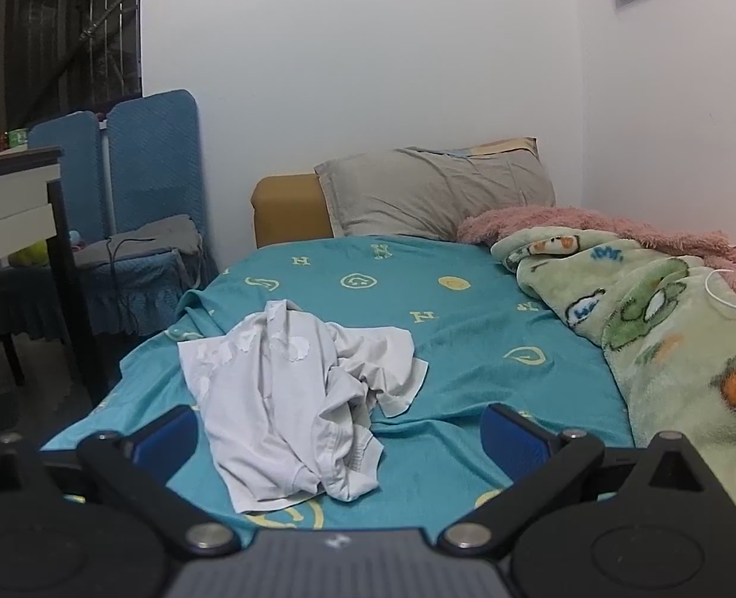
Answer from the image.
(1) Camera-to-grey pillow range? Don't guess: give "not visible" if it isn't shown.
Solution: 1242 mm
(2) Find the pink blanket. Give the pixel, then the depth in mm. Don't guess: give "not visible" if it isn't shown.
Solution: (665, 239), 665 mm
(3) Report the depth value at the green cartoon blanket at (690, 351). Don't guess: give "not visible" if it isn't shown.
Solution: 364 mm
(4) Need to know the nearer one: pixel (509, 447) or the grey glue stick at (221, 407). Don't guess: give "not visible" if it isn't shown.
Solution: not visible
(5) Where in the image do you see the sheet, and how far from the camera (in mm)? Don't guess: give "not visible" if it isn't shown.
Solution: (452, 351), 648 mm
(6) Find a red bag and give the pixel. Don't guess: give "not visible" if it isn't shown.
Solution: not visible
